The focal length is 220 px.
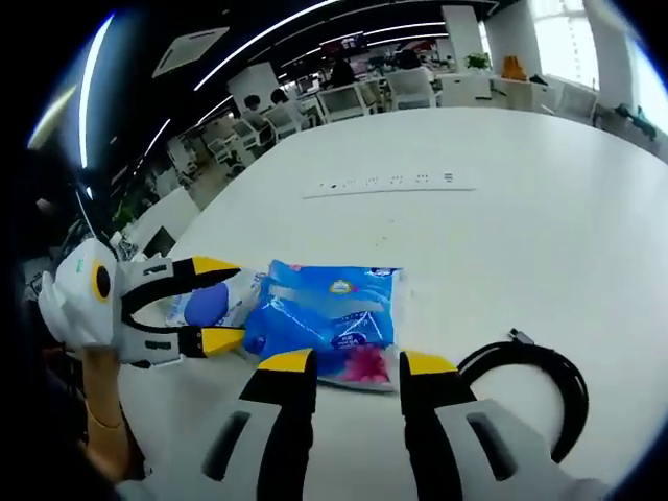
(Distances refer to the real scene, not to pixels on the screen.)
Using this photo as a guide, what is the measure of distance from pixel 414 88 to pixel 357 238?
8.062 feet

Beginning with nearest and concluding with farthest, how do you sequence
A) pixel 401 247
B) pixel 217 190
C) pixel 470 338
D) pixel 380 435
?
pixel 380 435, pixel 470 338, pixel 401 247, pixel 217 190

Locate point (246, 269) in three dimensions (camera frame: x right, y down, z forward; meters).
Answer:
(-0.136, 0.021, 0.259)

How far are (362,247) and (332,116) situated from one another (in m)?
2.433

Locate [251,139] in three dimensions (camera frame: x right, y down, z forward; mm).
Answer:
(-1537, -1727, 2751)

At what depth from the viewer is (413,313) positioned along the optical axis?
0.604 feet

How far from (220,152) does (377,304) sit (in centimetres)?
463.7

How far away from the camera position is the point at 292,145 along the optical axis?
2.482ft

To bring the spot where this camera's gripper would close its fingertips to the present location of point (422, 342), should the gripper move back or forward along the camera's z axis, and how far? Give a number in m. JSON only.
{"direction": "forward", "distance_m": 0.036}

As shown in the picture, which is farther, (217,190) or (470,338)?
(217,190)

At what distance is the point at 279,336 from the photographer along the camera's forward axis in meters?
0.147

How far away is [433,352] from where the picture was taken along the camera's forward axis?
15.5 cm

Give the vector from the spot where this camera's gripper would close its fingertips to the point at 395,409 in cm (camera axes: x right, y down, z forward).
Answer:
(2.0, 6.1, 0.5)

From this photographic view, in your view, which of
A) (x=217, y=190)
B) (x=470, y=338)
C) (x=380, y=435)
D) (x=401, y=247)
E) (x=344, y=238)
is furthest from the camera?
(x=217, y=190)

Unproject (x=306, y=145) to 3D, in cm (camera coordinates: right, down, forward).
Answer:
(-16.0, -37.1, 68.2)

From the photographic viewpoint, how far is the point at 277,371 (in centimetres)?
8.3

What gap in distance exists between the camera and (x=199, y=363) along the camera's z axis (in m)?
0.204

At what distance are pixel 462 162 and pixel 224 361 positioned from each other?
464 millimetres

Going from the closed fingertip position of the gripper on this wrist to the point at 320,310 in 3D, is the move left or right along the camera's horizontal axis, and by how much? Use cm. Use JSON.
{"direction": "left", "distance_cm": 3.4}

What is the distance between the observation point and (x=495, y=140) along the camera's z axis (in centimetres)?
36.8

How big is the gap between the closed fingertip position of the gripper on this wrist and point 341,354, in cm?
2.2

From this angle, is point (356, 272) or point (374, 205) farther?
point (374, 205)

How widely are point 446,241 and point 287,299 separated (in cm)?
17.3

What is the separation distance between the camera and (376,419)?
5.15 inches

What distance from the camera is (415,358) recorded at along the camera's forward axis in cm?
9.2

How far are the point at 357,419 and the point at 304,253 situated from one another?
8.17 inches

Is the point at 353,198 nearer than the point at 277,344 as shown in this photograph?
No
